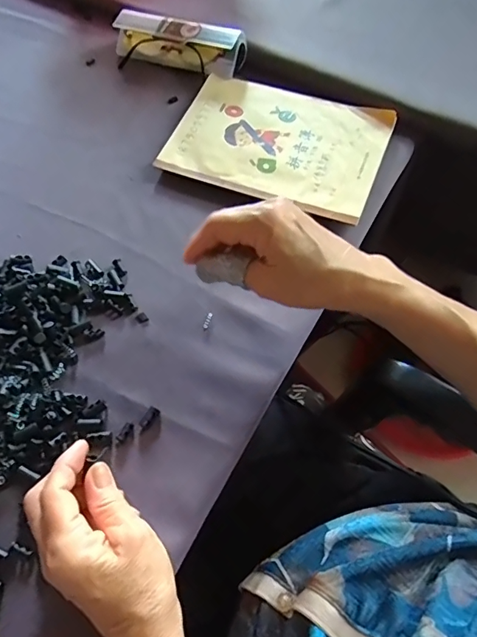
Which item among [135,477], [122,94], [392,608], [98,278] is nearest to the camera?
[392,608]

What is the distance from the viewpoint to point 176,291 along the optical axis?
1.305ft

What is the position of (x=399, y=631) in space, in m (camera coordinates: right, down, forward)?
(0.091, 0.177, 0.255)

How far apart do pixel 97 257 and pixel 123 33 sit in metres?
0.31

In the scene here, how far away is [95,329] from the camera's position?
1.260ft

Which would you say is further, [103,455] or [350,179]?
[350,179]

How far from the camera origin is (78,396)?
35.7 centimetres

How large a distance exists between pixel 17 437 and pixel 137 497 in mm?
101

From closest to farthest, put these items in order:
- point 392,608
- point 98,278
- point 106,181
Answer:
1. point 392,608
2. point 98,278
3. point 106,181

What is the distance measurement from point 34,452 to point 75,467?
2.83 inches

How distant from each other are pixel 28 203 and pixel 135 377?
225mm

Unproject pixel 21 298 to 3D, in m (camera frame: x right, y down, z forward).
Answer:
(-0.183, -0.017, 0.380)

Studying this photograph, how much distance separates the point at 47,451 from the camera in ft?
1.11

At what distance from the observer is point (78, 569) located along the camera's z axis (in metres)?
0.25

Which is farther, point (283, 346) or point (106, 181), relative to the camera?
point (106, 181)

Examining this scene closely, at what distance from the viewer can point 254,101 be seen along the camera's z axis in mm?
487

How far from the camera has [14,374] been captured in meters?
0.36

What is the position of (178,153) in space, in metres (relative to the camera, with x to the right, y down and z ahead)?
(-0.061, -0.167, 0.458)

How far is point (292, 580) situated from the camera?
1.027 feet

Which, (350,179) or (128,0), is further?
(128,0)

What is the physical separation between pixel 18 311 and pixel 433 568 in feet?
1.18

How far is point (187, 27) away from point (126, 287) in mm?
311

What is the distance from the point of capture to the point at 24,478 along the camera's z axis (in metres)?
0.33
